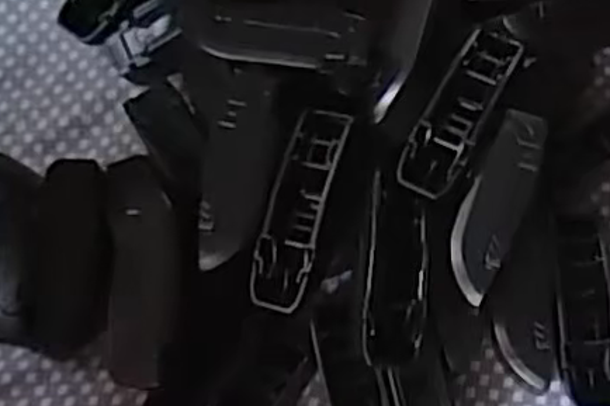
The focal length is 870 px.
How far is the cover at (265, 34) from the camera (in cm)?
24.7
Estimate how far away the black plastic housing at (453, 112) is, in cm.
24.1
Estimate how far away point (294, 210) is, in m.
0.227
